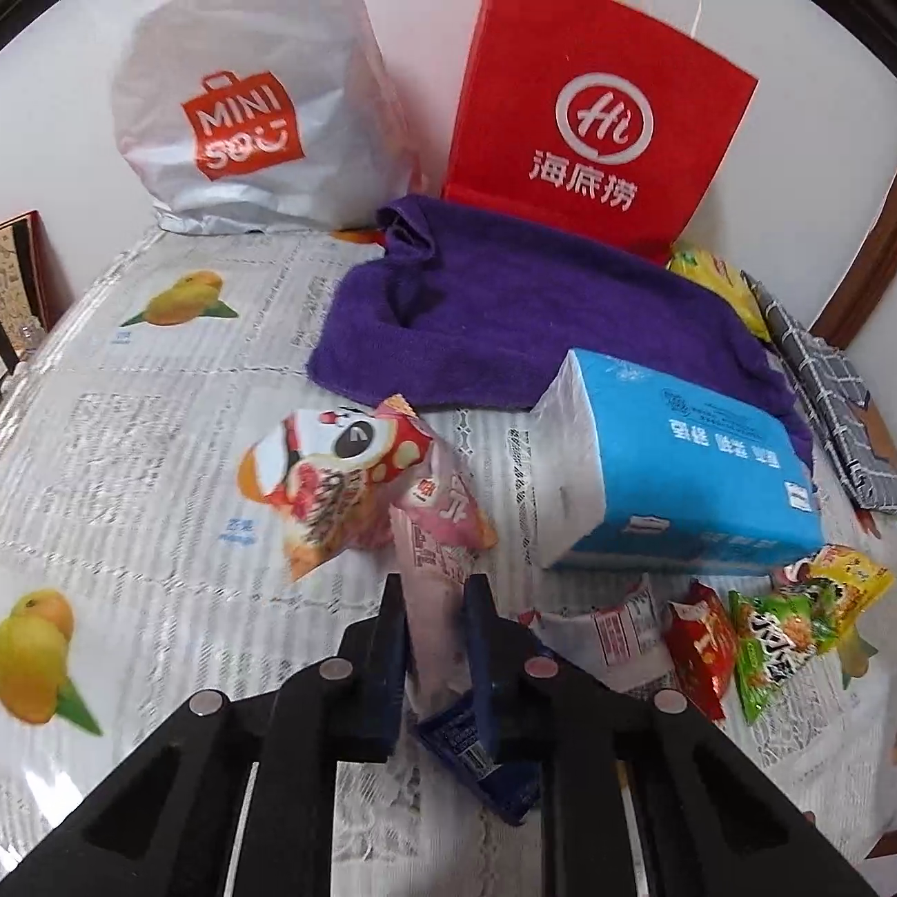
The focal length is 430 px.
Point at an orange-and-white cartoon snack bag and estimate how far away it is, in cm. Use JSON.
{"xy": [331, 484], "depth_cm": 11.9}
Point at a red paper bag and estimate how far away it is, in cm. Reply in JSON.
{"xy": [593, 132], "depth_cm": 23.9}
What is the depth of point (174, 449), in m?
0.175
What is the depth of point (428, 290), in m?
0.269
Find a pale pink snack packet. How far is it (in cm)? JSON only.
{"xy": [435, 553], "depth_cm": 12.5}
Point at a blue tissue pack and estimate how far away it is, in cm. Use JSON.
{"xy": [683, 477], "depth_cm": 14.4}
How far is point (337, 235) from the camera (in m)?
0.304
